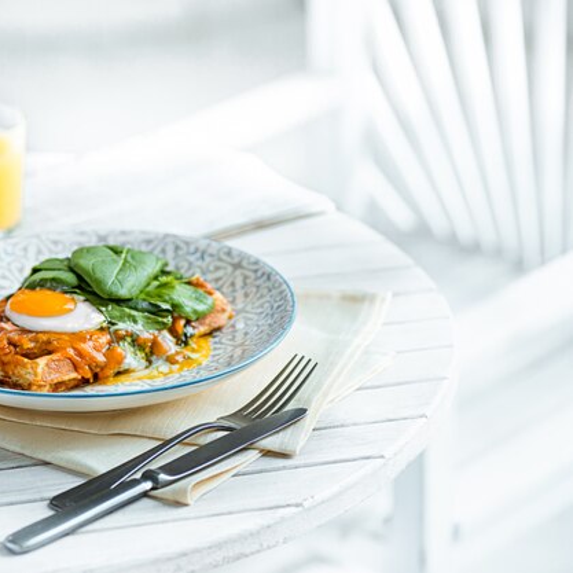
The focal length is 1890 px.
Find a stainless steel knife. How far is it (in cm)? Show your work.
Position in the image: (149, 482)
Endpoints: (8, 548), (305, 411)
Size in pixels = √((305 - 8)² + (548 - 411)²) = 327 px
Actual size ≈ 18.4 cm
Distance from the camera = focal length × actual size / size in pixels = 1890 × 18.4 / 327 = 106.3 cm
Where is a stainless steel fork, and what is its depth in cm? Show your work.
Position in the image: (228, 423)
Endpoints: (52, 506), (316, 363)
Size in pixels = √((316 - 52)² + (506 - 363)²) = 300 px
Actual size ≈ 18.3 cm
Distance from the camera = focal length × actual size / size in pixels = 1890 × 18.3 / 300 = 115.3 cm
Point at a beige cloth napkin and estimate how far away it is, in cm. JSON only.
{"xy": [158, 422], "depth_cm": 113.9}
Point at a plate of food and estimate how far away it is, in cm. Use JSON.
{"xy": [87, 318], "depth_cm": 117.3}
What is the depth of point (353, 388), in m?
1.177
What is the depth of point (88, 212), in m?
1.484
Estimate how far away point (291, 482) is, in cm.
108.2
